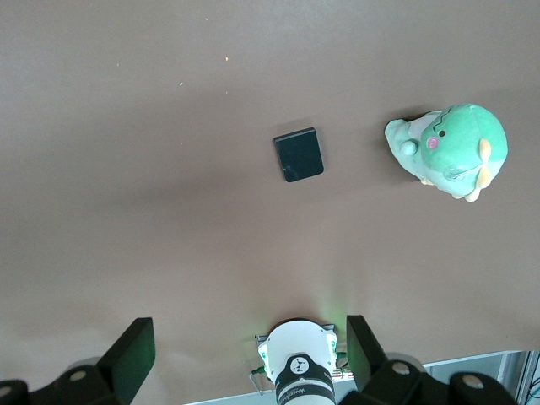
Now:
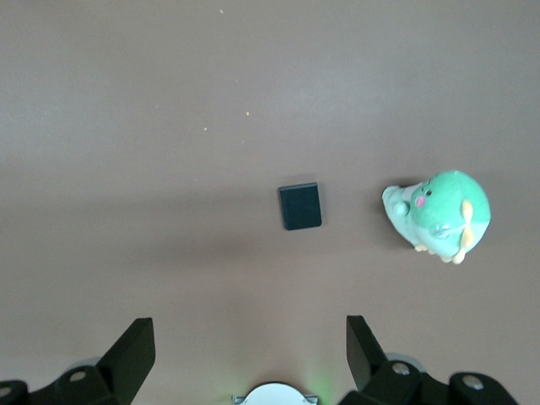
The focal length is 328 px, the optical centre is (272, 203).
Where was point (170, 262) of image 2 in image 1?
[173, 230]
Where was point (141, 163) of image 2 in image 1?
[116, 133]
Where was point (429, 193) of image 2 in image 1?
[442, 134]
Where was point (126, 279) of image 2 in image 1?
[132, 253]
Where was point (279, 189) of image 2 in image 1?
[274, 140]
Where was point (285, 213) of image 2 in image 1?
[284, 165]
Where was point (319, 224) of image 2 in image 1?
[321, 171]
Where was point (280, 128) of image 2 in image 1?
[266, 71]
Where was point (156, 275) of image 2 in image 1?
[161, 244]
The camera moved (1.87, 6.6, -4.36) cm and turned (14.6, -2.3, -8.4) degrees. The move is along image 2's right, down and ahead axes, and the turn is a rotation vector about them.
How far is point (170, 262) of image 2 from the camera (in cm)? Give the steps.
In image 1: (173, 230)
Lens distortion: small
Corrected for the turn = (173, 230) rotated by (-14.6, 2.3, 8.4) degrees = (173, 302)
Parallax in y = 302 - 262 = 40 px
Pixels from centre = 302 - 203 = 99 px
Depth = (focal length * move down - pixels from centre * move ahead) / parallax = (328 * 6.6 - 99 * (-4.36)) / 40 = (2164.8 - (-431.64)) / 40 = 2596.44 / 40 = 64.9 cm
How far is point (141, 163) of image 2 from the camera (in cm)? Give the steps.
In image 1: (116, 133)
Lens distortion: small
Corrected for the turn = (116, 133) rotated by (-14.6, 2.3, 8.4) degrees = (141, 198)
Parallax in y = 198 - 163 = 35 px
Pixels from centre = 198 - 203 = -5 px
Depth = (focal length * move down - pixels from centre * move ahead) / parallax = (328 * 6.6 - (-5) * (-4.36)) / 35 = (2164.8 - 21.8) / 35 = 2143 / 35 = 61.2 cm
